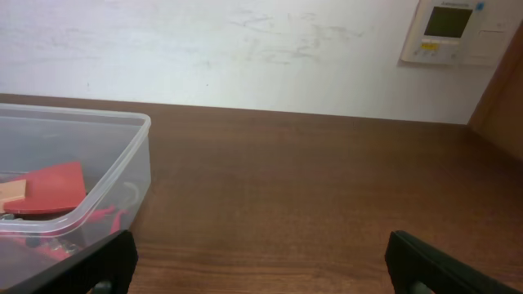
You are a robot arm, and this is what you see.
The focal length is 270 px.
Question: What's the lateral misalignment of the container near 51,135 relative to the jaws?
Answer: Left: 0.268 metres

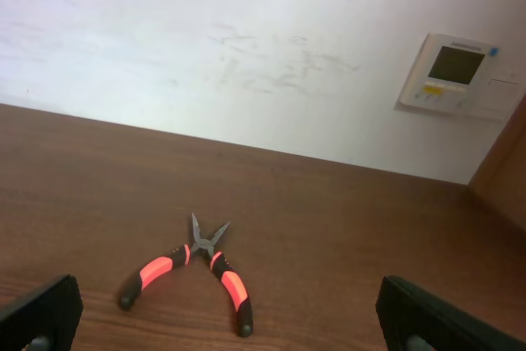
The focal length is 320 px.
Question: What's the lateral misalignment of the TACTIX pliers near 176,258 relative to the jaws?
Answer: Left: 0.052 metres

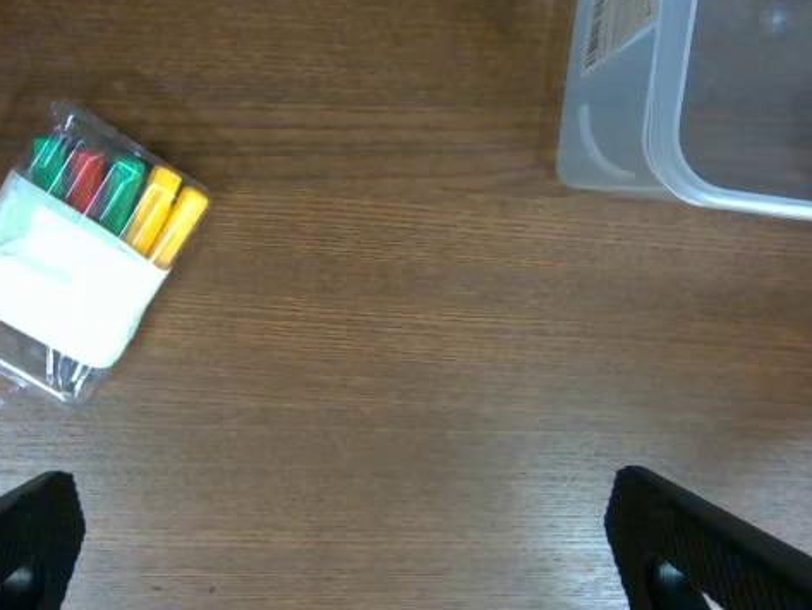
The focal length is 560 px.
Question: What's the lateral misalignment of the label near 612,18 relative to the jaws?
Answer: Right: 0.100 metres

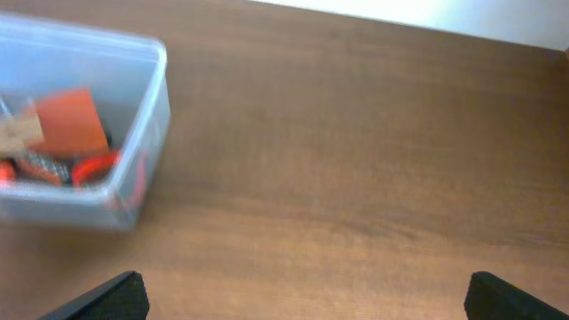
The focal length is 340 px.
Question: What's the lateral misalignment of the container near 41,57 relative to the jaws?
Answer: Left: 0.288 metres

